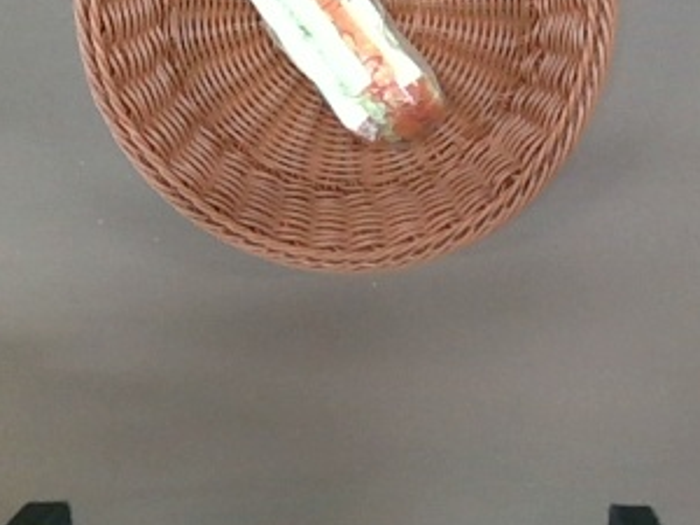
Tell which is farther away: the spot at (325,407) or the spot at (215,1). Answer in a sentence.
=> Ranking the spot at (325,407) and the spot at (215,1) by depth, the farther comes out as the spot at (325,407).
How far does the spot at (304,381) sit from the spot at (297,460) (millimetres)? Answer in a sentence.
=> The segment joining the spot at (297,460) and the spot at (304,381) has a length of 60 mm.
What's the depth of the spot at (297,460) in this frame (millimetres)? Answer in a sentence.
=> The distance from the camera to the spot at (297,460) comes out to 637 mm.
